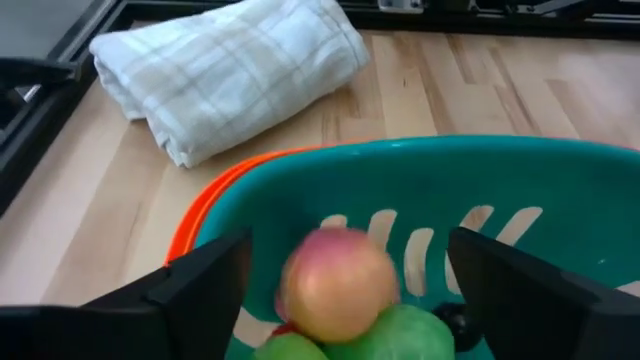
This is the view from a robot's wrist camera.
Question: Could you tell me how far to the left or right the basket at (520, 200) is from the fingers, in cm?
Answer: 9.1 centimeters to the right

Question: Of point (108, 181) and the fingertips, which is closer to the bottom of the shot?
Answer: the fingertips

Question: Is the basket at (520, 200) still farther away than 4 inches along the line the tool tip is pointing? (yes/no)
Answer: no

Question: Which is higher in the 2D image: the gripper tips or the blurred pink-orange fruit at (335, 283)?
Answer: the gripper tips

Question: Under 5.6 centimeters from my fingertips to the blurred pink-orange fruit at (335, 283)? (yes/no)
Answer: yes

